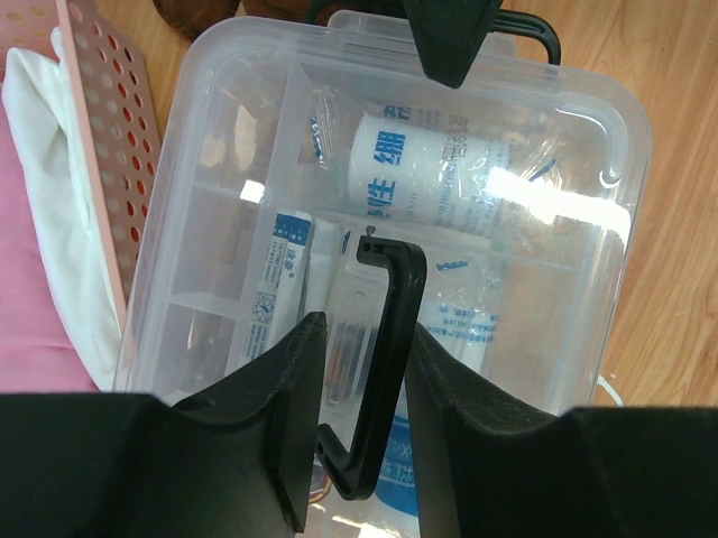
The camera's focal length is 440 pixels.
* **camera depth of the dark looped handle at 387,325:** 119 mm
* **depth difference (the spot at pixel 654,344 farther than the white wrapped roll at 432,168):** 120 mm
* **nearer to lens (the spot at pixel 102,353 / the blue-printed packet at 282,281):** The blue-printed packet at 282,281
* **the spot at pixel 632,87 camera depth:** 263 mm
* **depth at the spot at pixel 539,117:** 149 mm
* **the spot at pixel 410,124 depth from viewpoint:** 148 mm
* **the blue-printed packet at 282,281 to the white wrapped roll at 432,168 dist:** 66 mm
